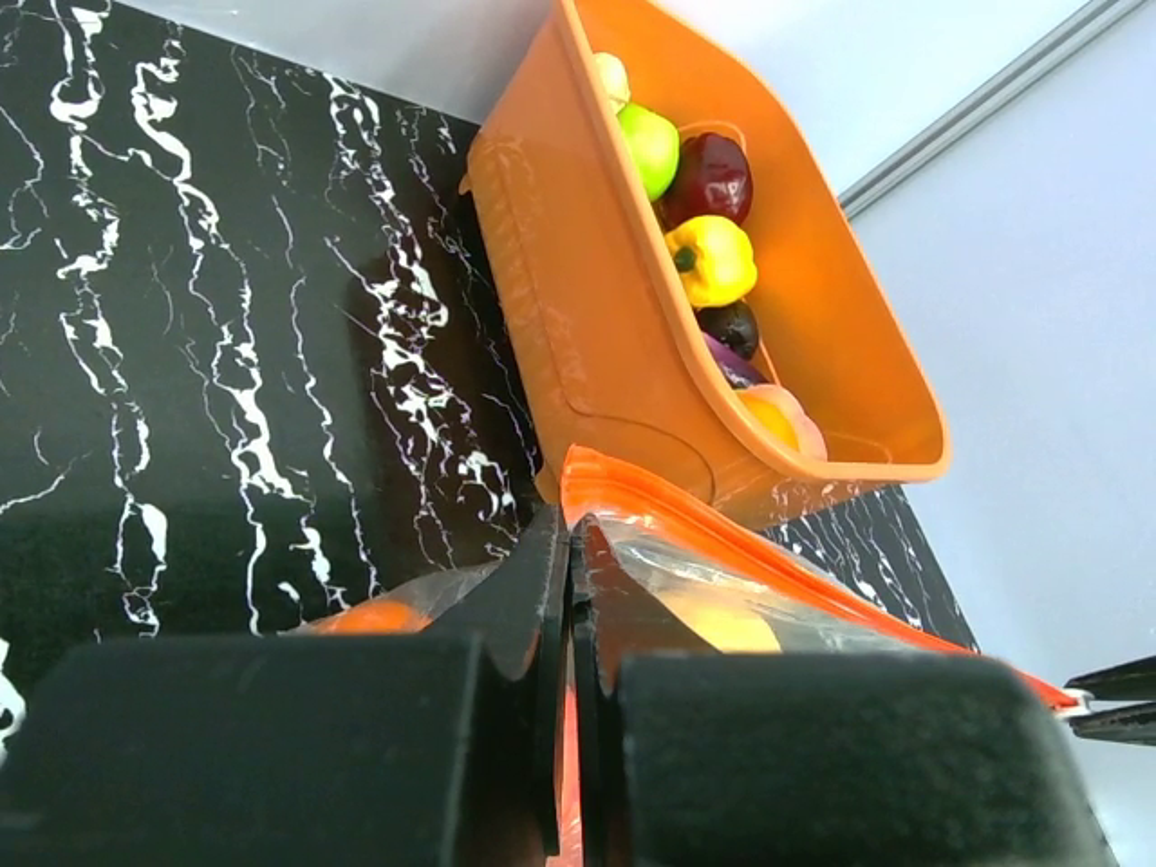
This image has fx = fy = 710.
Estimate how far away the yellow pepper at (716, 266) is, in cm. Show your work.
Actual size ≈ 7.3 cm
Edges: (697, 218), (732, 303)
Size in pixels = √((732 − 697)² + (303 − 218)²) = 92 px
Distance from the camera = focal length × actual size / size in pixels = 710 × 7.3 / 92 = 56.3 cm
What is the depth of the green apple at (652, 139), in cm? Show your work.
Actual size ≈ 6.6 cm
Edges: (640, 104), (669, 185)
Size in pixels = √((669 − 640)² + (185 − 104)²) = 86 px
Distance from the camera = focal length × actual size / size in pixels = 710 × 6.6 / 86 = 54.5 cm
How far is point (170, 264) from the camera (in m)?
0.369
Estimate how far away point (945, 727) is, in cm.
3.3
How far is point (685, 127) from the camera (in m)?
0.612
